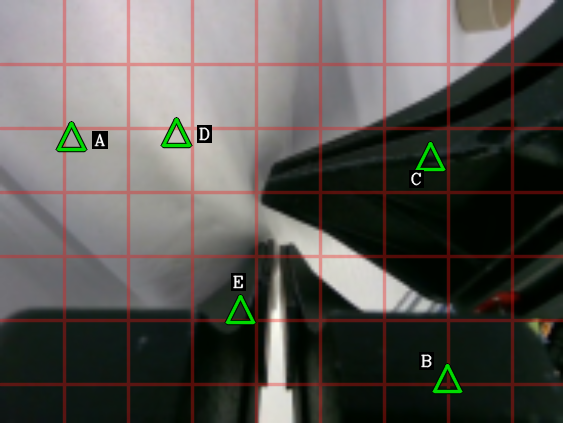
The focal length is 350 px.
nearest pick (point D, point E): Point E
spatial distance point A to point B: 10.7 centimeters
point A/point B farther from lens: Point A
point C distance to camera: 9.9 centimeters
